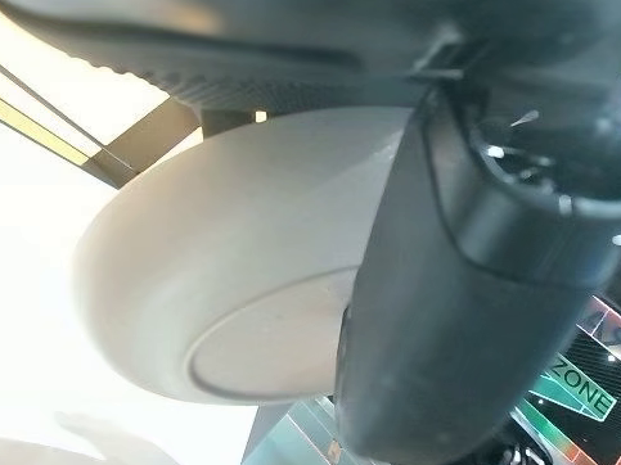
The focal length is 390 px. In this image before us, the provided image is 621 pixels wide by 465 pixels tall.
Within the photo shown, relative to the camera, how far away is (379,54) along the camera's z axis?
0.161 ft

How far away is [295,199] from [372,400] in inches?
1.92

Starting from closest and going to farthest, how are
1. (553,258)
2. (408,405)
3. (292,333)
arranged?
(553,258) → (408,405) → (292,333)

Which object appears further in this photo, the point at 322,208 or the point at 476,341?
the point at 322,208

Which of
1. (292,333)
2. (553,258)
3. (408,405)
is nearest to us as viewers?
(553,258)

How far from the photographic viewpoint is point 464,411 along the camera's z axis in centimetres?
7.6

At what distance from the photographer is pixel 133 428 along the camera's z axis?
288 millimetres

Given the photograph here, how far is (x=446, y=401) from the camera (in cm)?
7.5

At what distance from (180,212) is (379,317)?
59mm

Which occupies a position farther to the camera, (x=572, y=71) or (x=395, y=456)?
(x=395, y=456)

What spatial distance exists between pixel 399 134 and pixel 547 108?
3.4 cm

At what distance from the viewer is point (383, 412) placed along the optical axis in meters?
0.084

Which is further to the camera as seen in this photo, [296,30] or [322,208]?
[322,208]

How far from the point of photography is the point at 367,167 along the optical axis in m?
0.088

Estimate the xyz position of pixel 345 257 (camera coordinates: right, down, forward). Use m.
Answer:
(0.009, 0.007, 0.103)

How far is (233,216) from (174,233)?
0.017 meters

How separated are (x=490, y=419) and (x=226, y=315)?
72mm

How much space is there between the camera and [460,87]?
0.186 ft

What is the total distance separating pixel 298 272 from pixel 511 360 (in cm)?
6.0

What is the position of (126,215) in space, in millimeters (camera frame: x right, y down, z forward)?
(-50, -5, 113)

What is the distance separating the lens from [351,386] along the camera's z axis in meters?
0.091

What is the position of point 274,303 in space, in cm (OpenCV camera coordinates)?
(-1.0, 2.1, 11.7)

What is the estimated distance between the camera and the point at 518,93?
0.054m
